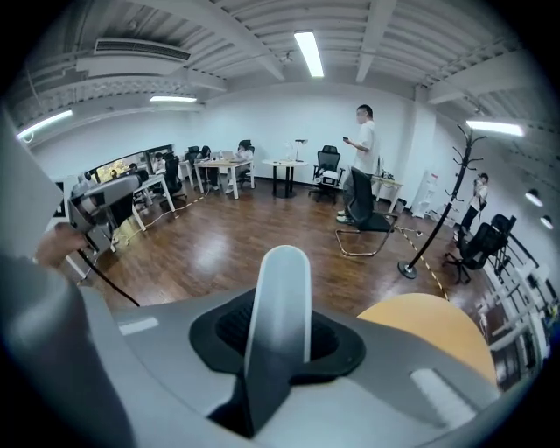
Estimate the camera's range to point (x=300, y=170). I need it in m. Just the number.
3.27
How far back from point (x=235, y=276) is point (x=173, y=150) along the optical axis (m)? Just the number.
2.22
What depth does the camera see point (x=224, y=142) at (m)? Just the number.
3.51
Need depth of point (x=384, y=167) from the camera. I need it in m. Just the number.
2.46
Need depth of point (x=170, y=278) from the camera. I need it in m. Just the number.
1.09
